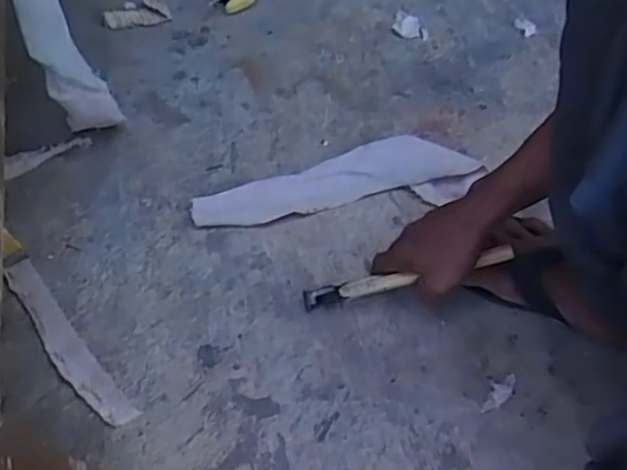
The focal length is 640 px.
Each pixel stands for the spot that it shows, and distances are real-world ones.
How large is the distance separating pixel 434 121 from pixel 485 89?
9.4cm

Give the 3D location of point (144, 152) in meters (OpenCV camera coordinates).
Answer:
(-0.218, -0.107, 0.823)

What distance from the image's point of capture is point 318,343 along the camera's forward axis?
680 mm

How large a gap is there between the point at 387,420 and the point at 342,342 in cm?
9.3

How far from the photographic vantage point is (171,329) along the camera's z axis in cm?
69.4

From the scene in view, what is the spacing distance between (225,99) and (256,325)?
34.0 cm

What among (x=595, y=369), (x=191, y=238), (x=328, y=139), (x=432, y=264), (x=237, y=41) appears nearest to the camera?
(x=432, y=264)

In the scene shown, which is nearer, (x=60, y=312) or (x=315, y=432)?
(x=315, y=432)

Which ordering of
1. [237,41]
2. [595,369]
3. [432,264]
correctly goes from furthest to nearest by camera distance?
[237,41]
[595,369]
[432,264]

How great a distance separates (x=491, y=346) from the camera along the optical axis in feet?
2.22

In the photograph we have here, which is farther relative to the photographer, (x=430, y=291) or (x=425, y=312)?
(x=425, y=312)

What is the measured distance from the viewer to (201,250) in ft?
2.44

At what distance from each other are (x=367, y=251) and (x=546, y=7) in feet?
1.66

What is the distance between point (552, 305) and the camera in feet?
2.11

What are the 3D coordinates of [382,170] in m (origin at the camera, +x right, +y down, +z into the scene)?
(0.083, -0.077, 0.772)

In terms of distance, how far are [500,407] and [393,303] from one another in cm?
15.1

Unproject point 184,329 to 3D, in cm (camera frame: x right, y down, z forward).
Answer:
(-14.1, 10.3, 69.5)

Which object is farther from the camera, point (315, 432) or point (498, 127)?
point (498, 127)

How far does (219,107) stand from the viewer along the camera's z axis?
86.5cm

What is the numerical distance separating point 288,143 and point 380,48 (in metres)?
0.21

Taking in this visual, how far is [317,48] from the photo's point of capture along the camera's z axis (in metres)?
0.92

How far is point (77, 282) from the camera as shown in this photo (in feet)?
2.38

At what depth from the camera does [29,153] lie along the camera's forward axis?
80.6cm
